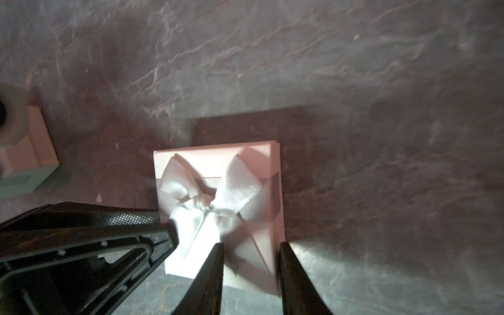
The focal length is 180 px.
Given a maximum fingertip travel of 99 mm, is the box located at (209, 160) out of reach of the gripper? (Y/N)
N

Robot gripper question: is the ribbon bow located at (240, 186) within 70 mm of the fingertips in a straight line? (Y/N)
Y

